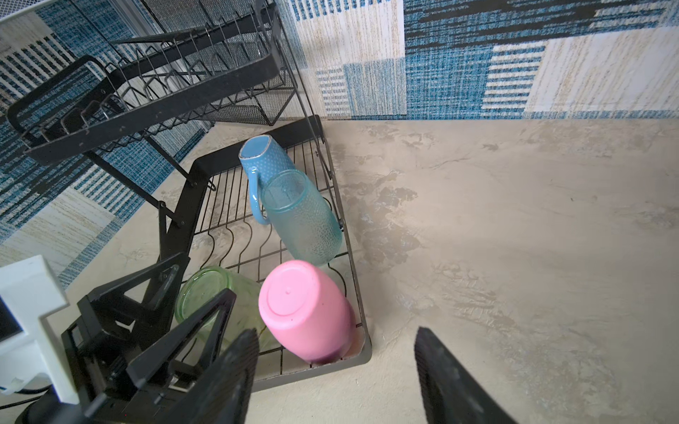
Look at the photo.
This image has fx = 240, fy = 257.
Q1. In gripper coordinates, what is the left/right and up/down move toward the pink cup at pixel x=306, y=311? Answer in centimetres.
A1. Left by 2.6 cm; down by 7.3 cm.

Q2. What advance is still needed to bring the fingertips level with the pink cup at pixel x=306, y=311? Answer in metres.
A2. Approximately 0.081 m.

